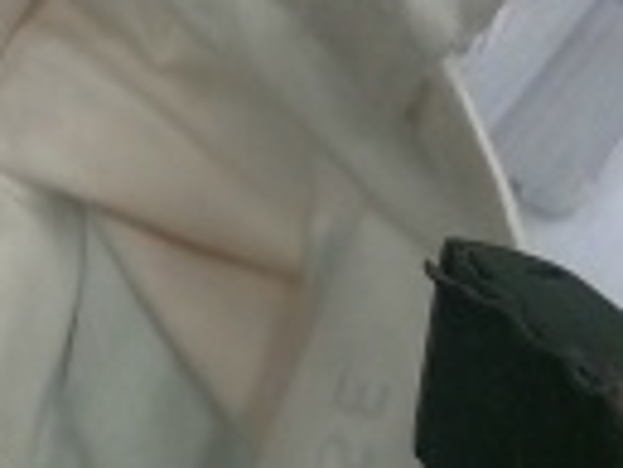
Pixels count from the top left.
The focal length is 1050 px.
Q: which one closer to camera, the point at (x=316, y=55) or the point at (x=253, y=455)?
A: the point at (x=316, y=55)
Q: the depth at the point at (x=181, y=316)?
A: 9.0 in
Q: How far away from the viewer does the point at (x=210, y=422) sit?
A: 8.8 in
Q: Could you check which is nearer to the camera, the point at (x=292, y=291) or the point at (x=591, y=171)?
A: the point at (x=292, y=291)
Q: What is the direct line distance between the point at (x=292, y=291) and the point at (x=591, y=171)?
A: 3.2 in
Q: Kindly provide the distance between the point at (x=316, y=55) and the point at (x=282, y=156).
A: 2.3 in
Q: Estimate how far from the lens the point at (x=282, y=156) is.
A: 9.2 in
